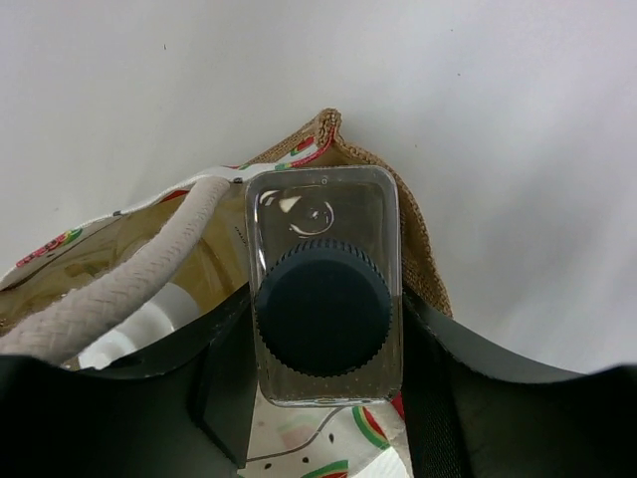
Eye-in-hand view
So how far away from us is the spot at pixel <549, 280> in this picture? (Unit: mm) Reply in plain English. -> Depth: 283 millimeters.
Distance of the spot at pixel <476, 127> from the lens? (Unit: mm) Reply in plain English. -> Roughly 277 millimeters from the viewpoint.
Find out if the spot at pixel <504, 316> is farther than 600 millimeters from the camera
Return a boolean. -> False
What's the camera depth reading for the spot at pixel <531, 24>? (Unit: mm) Reply in plain English. -> Somewhere near 268 millimeters.
Which is closer: the spot at pixel <285, 271>, the spot at pixel <497, 131>? Reply in plain English. -> The spot at pixel <285, 271> is closer.
Could you estimate how far the spot at pixel <423, 193> is from the camera? (Unit: mm) Reply in plain English. -> Estimated at 284 millimeters.
how far the spot at pixel <497, 131> from the spot at pixel <476, 127>
(Unit: mm) Reply in plain English. -> I'd say 15 millimeters.
